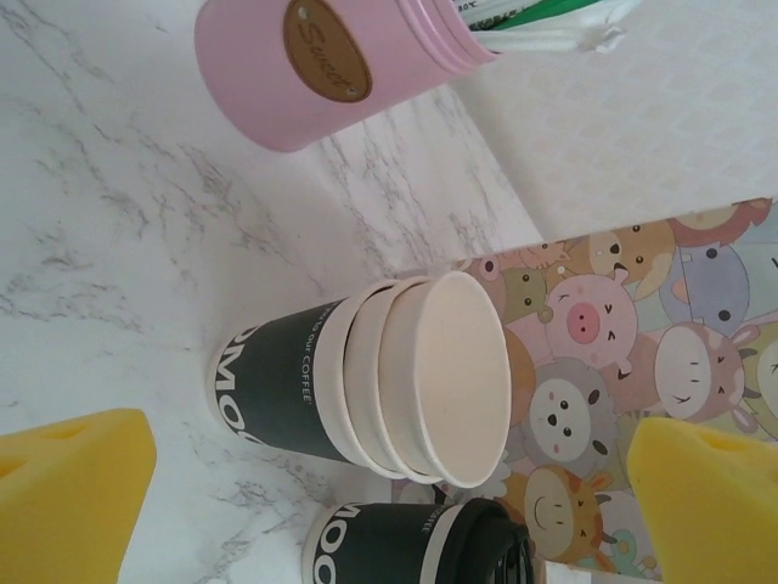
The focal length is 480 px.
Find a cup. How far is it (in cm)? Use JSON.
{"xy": [444, 370], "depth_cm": 24.6}
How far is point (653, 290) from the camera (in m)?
0.284
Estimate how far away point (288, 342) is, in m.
0.216
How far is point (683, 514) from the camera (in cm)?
7.9
